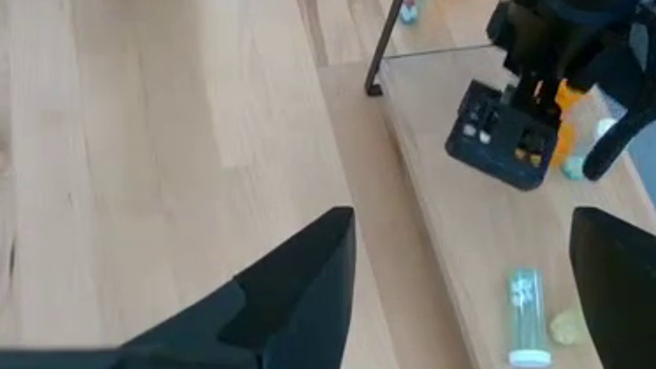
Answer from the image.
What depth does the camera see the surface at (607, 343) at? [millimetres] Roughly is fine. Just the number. 88
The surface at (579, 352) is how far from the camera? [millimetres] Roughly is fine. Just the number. 393
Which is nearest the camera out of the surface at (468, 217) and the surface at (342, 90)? surface at (468, 217)
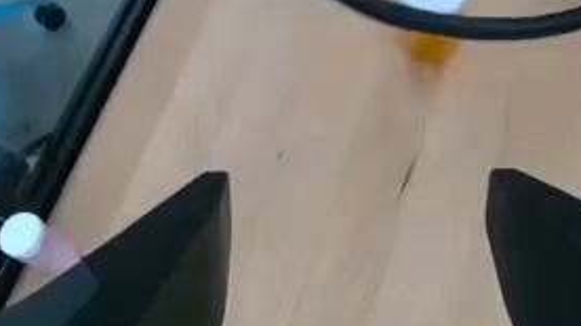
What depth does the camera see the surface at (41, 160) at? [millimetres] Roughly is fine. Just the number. 505
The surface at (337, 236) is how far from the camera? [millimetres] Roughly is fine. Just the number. 451
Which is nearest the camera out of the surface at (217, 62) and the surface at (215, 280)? surface at (215, 280)
